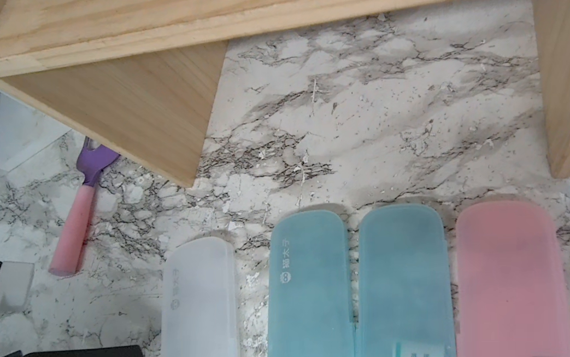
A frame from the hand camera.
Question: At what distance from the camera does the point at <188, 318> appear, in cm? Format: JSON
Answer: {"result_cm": 38}

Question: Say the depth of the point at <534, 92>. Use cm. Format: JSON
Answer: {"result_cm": 31}

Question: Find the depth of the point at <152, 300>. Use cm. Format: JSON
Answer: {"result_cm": 42}

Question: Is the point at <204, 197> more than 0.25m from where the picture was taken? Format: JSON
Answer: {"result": true}

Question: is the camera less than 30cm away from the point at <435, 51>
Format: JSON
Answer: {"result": false}

